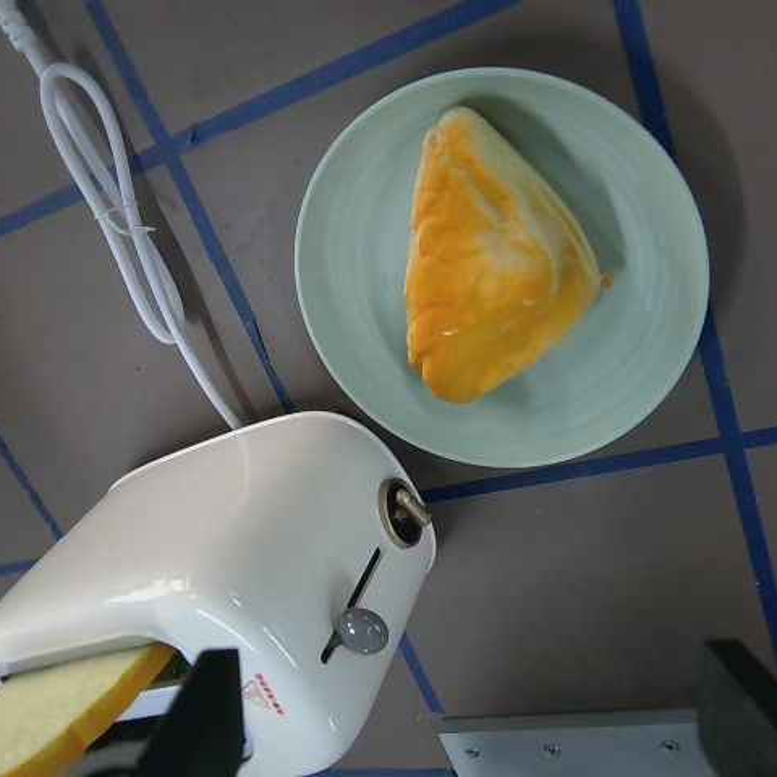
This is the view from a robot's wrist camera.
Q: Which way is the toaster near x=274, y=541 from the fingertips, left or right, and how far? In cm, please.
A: My estimate is 7 centimeters to the left.
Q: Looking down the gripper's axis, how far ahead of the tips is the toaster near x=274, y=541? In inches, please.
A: About 7 inches.
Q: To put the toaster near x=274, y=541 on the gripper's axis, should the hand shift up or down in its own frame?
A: Move the gripper down.
